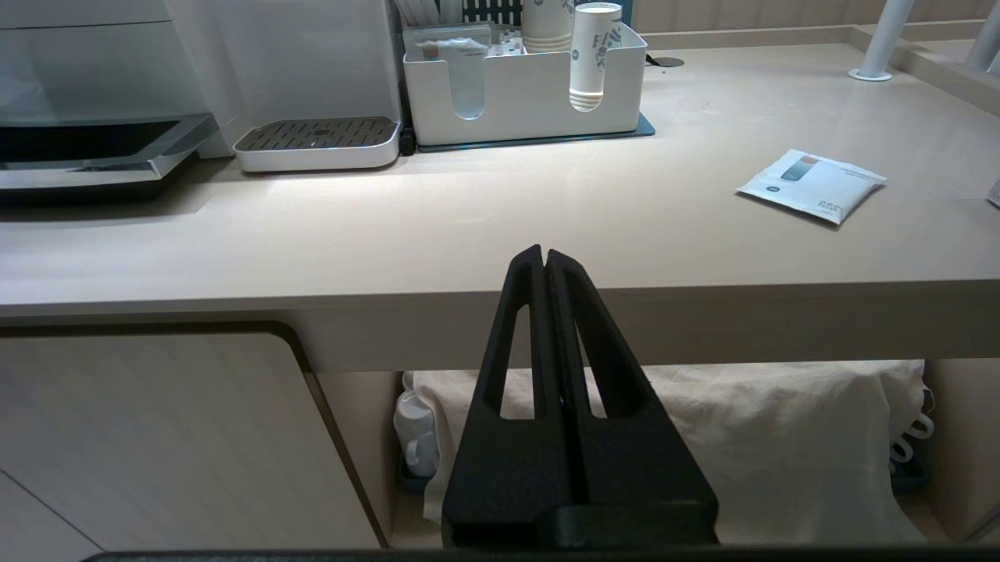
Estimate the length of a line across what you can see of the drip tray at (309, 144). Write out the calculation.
Real size ≈ 18.9 cm
Edge pixels: (233, 148), (395, 140)
Apparent size = √((395 - 233)² + (148 - 140)²) = 162 px
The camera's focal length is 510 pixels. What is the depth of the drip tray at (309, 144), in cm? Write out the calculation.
Depth = focal length × real size / apparent size = 510 × 18.9 / 162 = 59.5 cm
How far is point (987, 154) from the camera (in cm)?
55.7
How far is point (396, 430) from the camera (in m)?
0.723
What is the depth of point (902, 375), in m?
0.683
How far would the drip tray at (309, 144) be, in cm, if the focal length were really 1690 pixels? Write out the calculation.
Depth = focal length × real size / apparent size = 1690 × 18.9 / 162 = 197.2 cm
